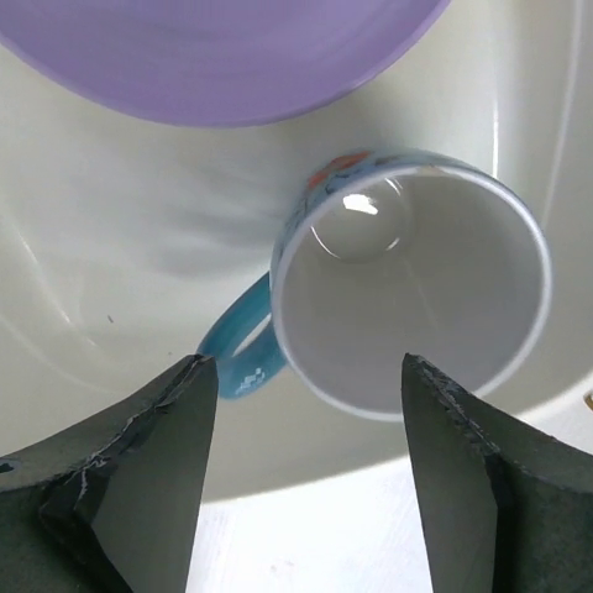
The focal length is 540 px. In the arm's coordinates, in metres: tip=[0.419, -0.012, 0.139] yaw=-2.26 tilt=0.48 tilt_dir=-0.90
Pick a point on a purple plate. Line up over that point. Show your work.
Purple plate: pixel (188, 62)
Spot straight below the gripper: (304, 347)
Error right in the image: about -0.036 m
Error up in the image: about 0.079 m
Image right, in the arm's axes = (cos(yaw), sin(yaw)) = (cos(-2.26), sin(-2.26)) = (-0.636, -0.772)
Image up, in the arm's axes = (-sin(yaw), cos(yaw)) = (0.772, -0.636)
Move = error right * image right + error up * image up = -0.036 * (-0.636, -0.772) + 0.079 * (0.772, -0.636) = (0.084, -0.022) m
Goal = tip + move = (0.419, -0.012) + (0.084, -0.022) = (0.503, -0.034) m
Distance to move = sqrt(0.084^2 + (-0.022)^2) = 0.087 m
Lined up to begin with (within 0.02 m)? 0.087 >= 0.02, so no
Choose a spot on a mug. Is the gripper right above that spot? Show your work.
Mug: pixel (409, 262)
Spot straight below the gripper: (304, 347)
Error right in the image: about 0.055 m
Error up in the image: about -0.004 m
Image right, in the arm's axes = (cos(yaw), sin(yaw)) = (cos(-2.26), sin(-2.26)) = (-0.636, -0.772)
Image up, in the arm's axes = (-sin(yaw), cos(yaw)) = (0.772, -0.636)
Move = error right * image right + error up * image up = 0.055 * (-0.636, -0.772) + (-0.004) * (0.772, -0.636) = (-0.038, -0.040) m
Goal = tip + move = (0.419, -0.012) + (-0.038, -0.040) = (0.381, -0.052) m
Distance to move = sqrt((-0.038)^2 + (-0.040)^2) = 0.055 m
Lined up (within 0.02 m)? 0.055 >= 0.02, so no
